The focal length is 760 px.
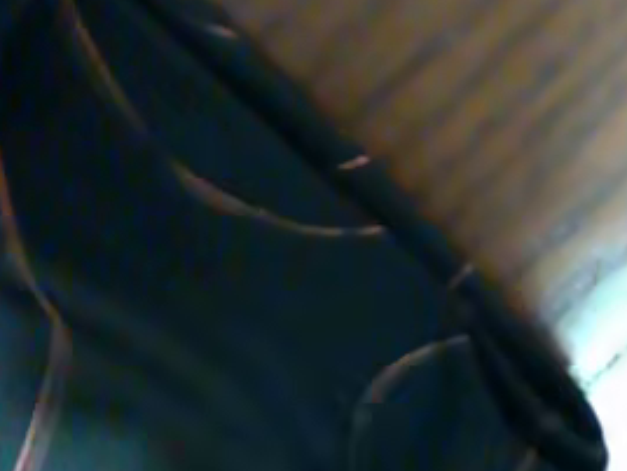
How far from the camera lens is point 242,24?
0.081m

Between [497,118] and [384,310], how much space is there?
0.025m

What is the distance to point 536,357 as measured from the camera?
0.286 feet

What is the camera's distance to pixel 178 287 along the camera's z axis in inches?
3.42

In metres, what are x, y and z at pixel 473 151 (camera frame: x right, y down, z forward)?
(0.018, -0.009, 0.082)

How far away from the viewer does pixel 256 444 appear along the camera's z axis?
9.1 cm

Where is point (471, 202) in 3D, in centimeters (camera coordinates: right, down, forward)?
(1.8, -0.4, 8.3)

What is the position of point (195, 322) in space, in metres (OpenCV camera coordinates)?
(-0.013, 0.010, 0.088)

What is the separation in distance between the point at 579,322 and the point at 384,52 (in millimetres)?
38

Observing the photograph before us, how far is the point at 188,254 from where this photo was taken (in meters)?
0.086

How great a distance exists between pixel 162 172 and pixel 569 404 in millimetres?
54

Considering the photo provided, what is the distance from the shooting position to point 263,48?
8.1 centimetres

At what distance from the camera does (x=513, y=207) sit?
8.3 cm

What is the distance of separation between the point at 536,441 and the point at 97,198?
5.7 cm

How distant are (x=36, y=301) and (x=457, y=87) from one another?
5.1cm

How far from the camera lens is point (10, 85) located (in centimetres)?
8.3

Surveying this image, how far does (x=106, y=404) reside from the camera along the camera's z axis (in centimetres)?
9.1
